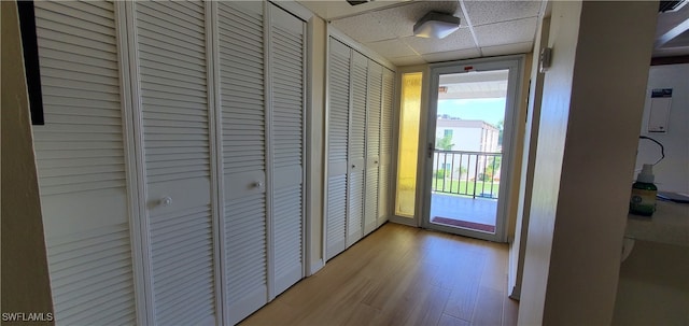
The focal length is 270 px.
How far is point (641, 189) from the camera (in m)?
0.74
